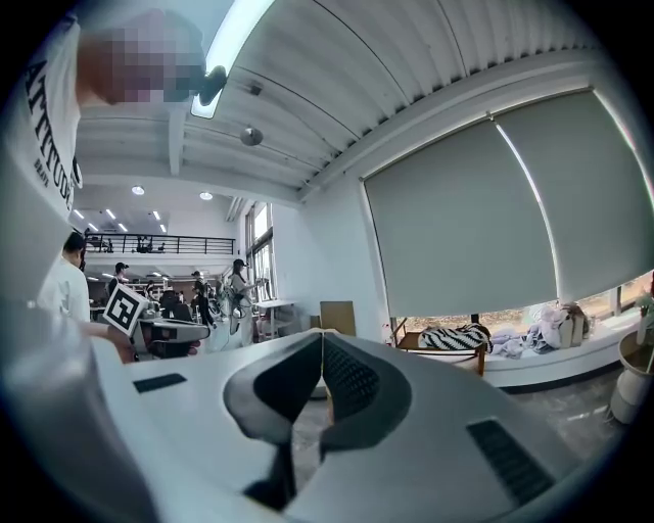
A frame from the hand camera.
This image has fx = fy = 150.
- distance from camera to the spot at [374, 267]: 1.69 m
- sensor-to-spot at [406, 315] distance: 1.55 m
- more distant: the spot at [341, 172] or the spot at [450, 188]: the spot at [341, 172]
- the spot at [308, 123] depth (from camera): 1.31 m
